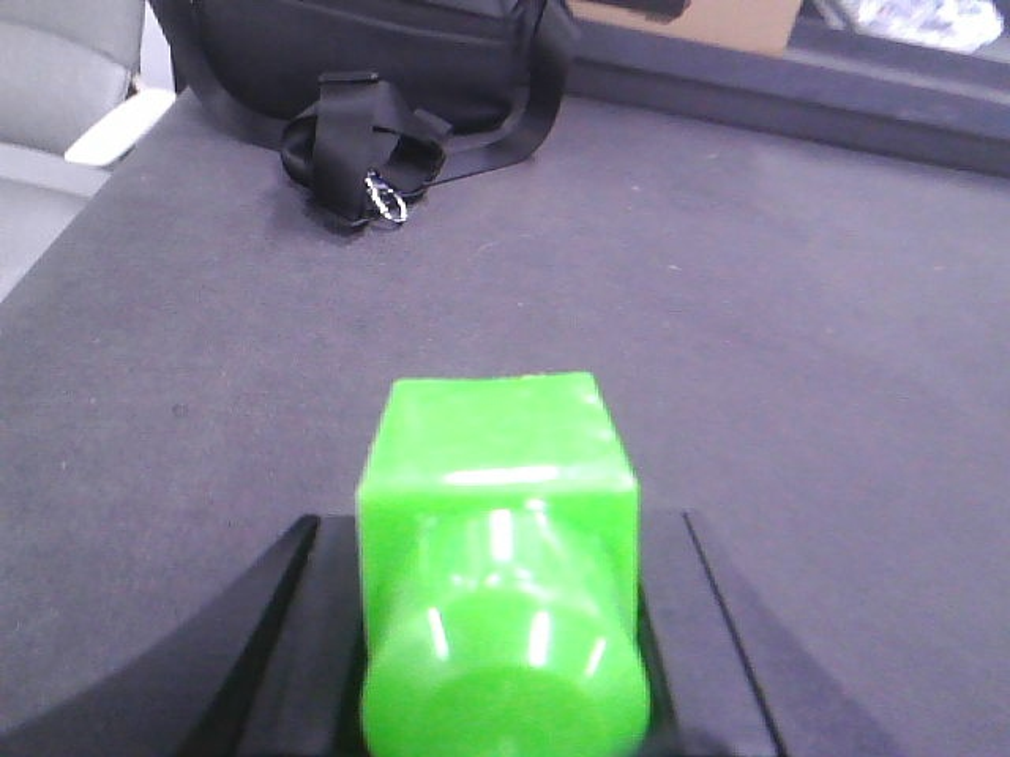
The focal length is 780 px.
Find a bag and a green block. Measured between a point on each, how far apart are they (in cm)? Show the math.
Bag: pixel (384, 98), depth ≈ 55.2 cm
Green block: pixel (499, 488), depth ≈ 8.3 cm
Gap across the image ≈ 20.3 cm
Depth gap = 55.2 - 8.3 = 46.9 cm
Distance = √(gap across the image² + depth gap²) = √(20.3² + 46.9²) = 51.1 cm
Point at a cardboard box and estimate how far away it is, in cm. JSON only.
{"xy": [734, 27], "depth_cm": 74.2}
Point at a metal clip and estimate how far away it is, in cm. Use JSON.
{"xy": [387, 201], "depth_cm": 56.7}
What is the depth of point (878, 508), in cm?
43.8
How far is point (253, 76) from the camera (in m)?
0.60
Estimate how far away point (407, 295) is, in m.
0.51
